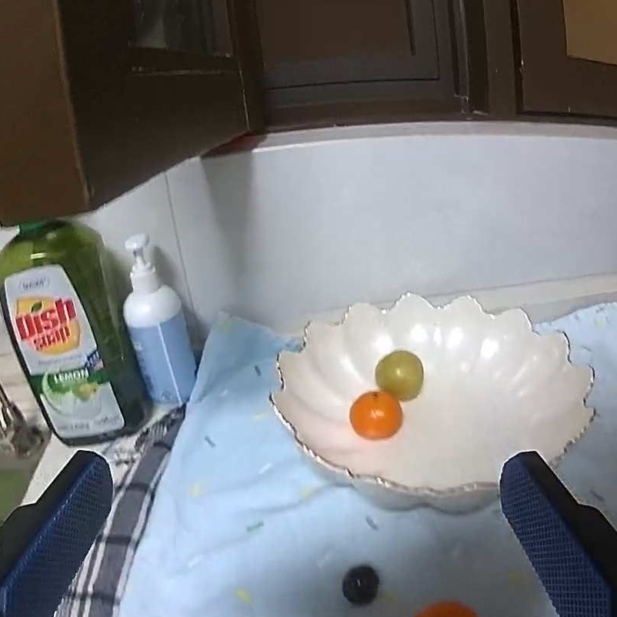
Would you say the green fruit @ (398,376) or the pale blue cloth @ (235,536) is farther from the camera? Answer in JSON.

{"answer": "green fruit"}

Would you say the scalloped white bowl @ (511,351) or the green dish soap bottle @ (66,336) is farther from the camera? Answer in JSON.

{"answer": "scalloped white bowl"}

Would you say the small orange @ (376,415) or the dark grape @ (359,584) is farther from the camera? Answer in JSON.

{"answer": "small orange"}

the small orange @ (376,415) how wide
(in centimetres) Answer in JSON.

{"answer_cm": 5}

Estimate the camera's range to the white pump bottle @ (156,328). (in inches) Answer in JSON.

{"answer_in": 17}

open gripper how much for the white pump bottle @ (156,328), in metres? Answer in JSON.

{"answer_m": 0.06}

